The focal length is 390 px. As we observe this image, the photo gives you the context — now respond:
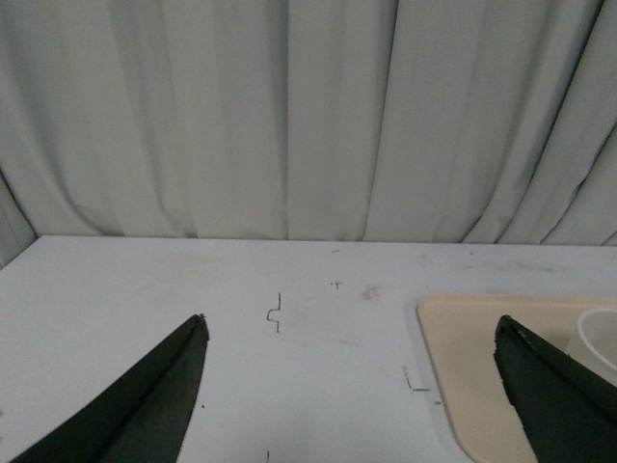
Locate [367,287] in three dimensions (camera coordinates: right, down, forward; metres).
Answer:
(0.080, 0.068, 0.519)

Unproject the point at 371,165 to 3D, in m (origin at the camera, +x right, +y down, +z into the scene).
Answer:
(0.085, -0.096, 0.517)

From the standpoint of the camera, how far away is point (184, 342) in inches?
3.37

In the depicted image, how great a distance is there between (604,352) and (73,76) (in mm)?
644

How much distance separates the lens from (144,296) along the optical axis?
1.631 ft

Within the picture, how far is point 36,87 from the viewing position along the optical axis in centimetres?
46.8

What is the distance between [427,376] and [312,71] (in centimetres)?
35.8

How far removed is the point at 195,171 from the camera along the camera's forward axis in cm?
52.4

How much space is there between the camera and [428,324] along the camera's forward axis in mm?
461

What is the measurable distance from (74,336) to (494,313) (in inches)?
19.81

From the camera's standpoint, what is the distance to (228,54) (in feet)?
1.427

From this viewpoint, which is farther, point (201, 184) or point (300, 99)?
point (201, 184)

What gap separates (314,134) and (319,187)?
8.0 centimetres

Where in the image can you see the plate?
(472, 358)

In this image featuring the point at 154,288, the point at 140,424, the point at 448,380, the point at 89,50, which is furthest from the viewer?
the point at 154,288

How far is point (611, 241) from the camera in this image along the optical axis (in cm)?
61.3

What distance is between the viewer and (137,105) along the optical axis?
47.4 centimetres

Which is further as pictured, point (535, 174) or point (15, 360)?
point (535, 174)
